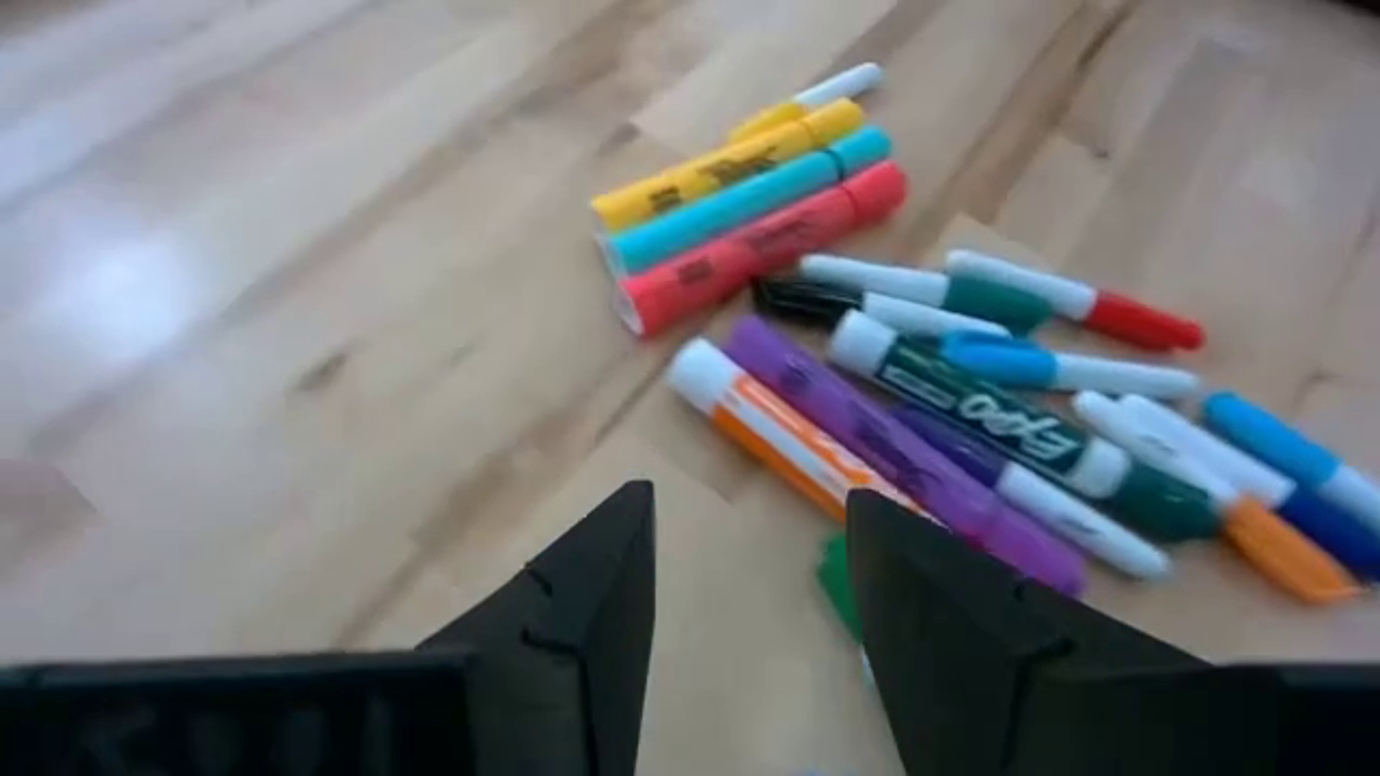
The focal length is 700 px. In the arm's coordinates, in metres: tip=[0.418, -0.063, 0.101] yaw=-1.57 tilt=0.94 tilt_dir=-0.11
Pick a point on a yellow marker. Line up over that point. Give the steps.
Yellow marker: pixel (635, 203)
Where the gripper would land: (687, 651)
Offset right in the image ≈ -0.022 m
Offset up in the image ≈ 0.143 m
Image right, in the arm's axes = (cos(yaw), sin(yaw)) = (cos(-1.57), sin(-1.57)) = (0.001, -1.000)
Image up, in the arm's axes = (-sin(yaw), cos(yaw)) = (1.000, 0.001)
Move = offset right · image right + offset up · image up = -0.022 · (0.001, -1.000) + 0.143 · (1.000, 0.001) = (0.143, 0.022) m
New position = tip + move = (0.418, -0.063) + (0.143, 0.022) = (0.561, -0.041) m
Distance to move = √(0.143² + 0.022²) = 0.145 m
Lined up already (within 0.02 m)? 0.145 ≥ 0.02, so no
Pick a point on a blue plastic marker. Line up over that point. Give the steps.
Blue plastic marker: pixel (697, 223)
Where the gripper would land: (687, 651)
Offset right in the image ≈ 0.000 m
Offset up in the image ≈ 0.136 m
Image right, in the arm's axes = (cos(yaw), sin(yaw)) = (cos(-1.57), sin(-1.57)) = (0.001, -1.000)
Image up, in the arm's axes = (-sin(yaw), cos(yaw)) = (1.000, 0.001)
Move = offset right · image right + offset up · image up = 0.000 · (0.001, -1.000) + 0.136 · (1.000, 0.001) = (0.136, 0.000) m
New position = tip + move = (0.418, -0.063) + (0.136, 0.000) = (0.554, -0.063) m
Distance to move = √(0.136² + 0.000²) = 0.136 m
Lined up already (within 0.02 m)? 0.136 ≥ 0.02, so no
